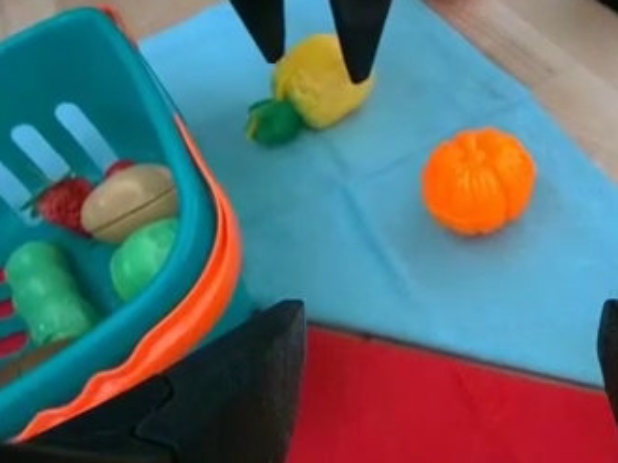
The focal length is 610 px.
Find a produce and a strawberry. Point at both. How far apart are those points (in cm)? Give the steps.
Produce: at (480, 170), depth ≈ 27.1 cm
Strawberry: at (56, 202), depth ≈ 33.4 cm
Offset across the image ≈ 22.7 cm
Depth offset = 33.4 − 27.1 = 6.3 cm
Distance = √(offset across the image² + depth offset²) = √(22.7² + 6.3²) = 23.6 cm
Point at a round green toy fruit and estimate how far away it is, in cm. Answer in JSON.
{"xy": [140, 256], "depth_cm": 26.5}
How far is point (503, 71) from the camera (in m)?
0.36
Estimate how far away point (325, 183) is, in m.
0.34
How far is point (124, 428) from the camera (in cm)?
6.0
